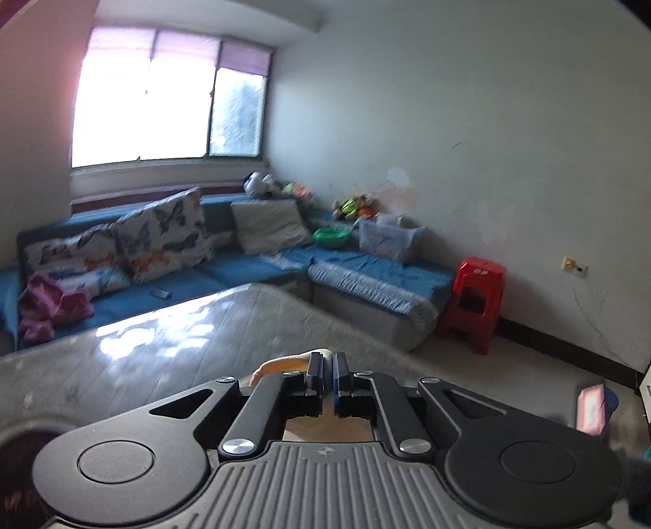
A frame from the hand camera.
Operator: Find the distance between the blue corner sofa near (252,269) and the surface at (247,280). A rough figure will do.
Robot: about 0.2 m
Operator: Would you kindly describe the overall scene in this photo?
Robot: The photo shows a living room with a blue corner sofa beneath a bright window, holding patterned cushions, a few toys and a clear plastic bin. A red plastic stool stands against the pale wall, and a shiny grey tabletop is in front of the sofa. The black gripper of the robot or hand-held device fills the bottom of the view.
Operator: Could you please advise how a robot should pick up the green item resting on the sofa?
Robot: Gently pinch its rim.
